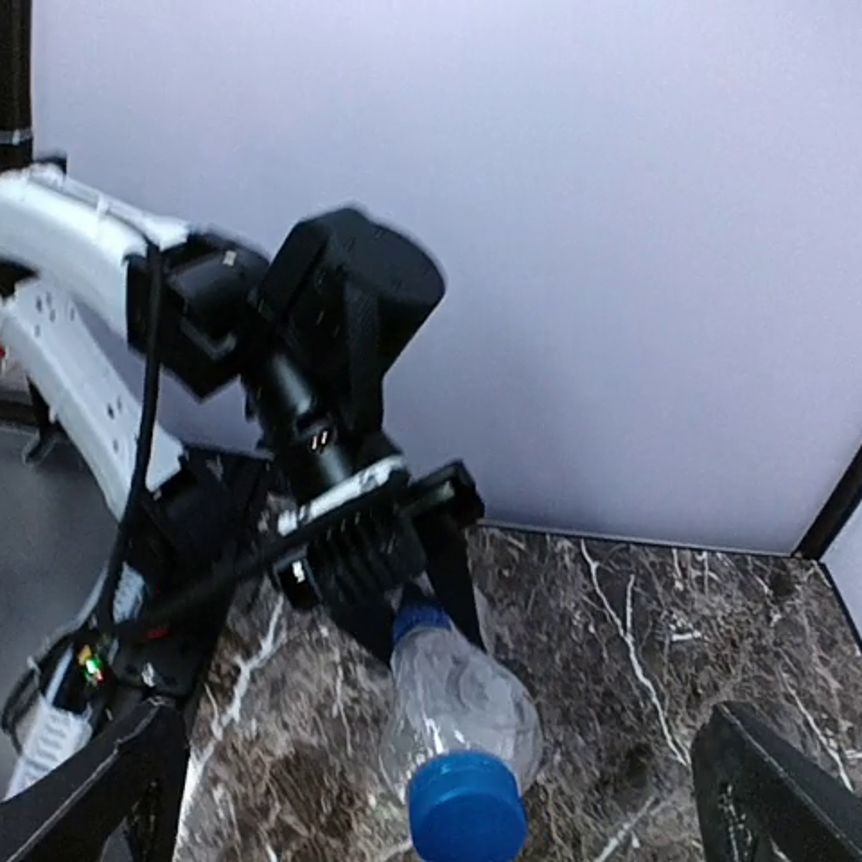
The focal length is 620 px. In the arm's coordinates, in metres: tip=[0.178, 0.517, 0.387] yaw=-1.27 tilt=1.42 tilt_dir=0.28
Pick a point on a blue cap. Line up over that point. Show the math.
Blue cap: pixel (467, 812)
Where the gripper would land: (410, 852)
Offset right in the image ≈ 0.013 m
Offset up in the image ≈ 0.008 m
Image right, in the arm's axes = (cos(yaw), sin(yaw)) = (cos(-1.27), sin(-1.27)) = (0.296, -0.955)
Image up, in the arm's axes = (-sin(yaw), cos(yaw)) = (0.955, 0.296)
Move = offset right × image right + offset up × image up = 0.013 × (0.296, -0.955) + 0.008 × (0.955, 0.296) = (0.011, -0.010) m
Target = tip + move = (0.178, 0.517) + (0.011, -0.010) = (0.189, 0.507) m
Distance to move = √(0.011² + (-0.010)²) = 0.015 m
Lined up before moving (within 0.02 m)? 0.015 < 0.02, so yes
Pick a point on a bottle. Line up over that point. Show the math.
Bottle: pixel (460, 755)
Where the gripper would land: (410, 852)
Offset right in the image ≈ 0.012 m
Offset up in the image ≈ 0.027 m
Image right, in the arm's axes = (cos(yaw), sin(yaw)) = (cos(-1.27), sin(-1.27)) = (0.296, -0.955)
Image up, in the arm's axes = (-sin(yaw), cos(yaw)) = (0.955, 0.296)
Move = offset right × image right + offset up × image up = 0.012 × (0.296, -0.955) + 0.027 × (0.955, 0.296) = (0.029, -0.003) m
Target = tip + move = (0.178, 0.517) + (0.029, -0.003) = (0.207, 0.514) m
Distance to move = √(0.029² + (-0.003)²) = 0.029 m
Lined up before moving (within 0.02 m)? 0.029 ≥ 0.02, so no
